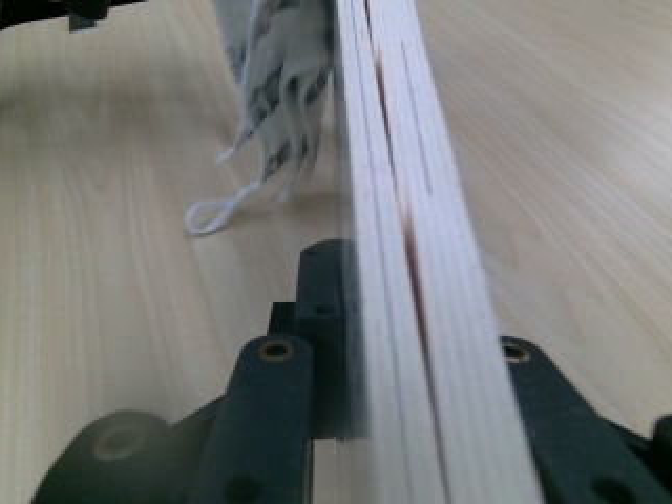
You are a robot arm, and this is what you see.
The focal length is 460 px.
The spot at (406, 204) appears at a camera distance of 7.0 cm.
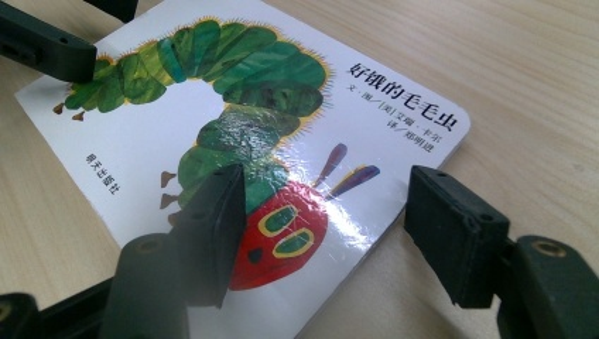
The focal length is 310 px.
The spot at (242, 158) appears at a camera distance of 10.5 cm.
